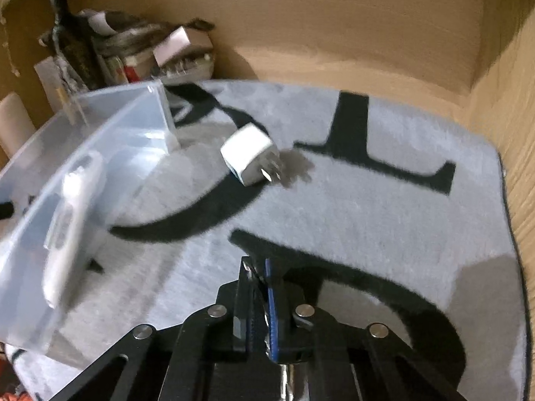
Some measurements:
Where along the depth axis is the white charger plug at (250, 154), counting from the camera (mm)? Roughly 176 mm
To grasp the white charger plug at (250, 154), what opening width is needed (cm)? Roughly 5.1 cm
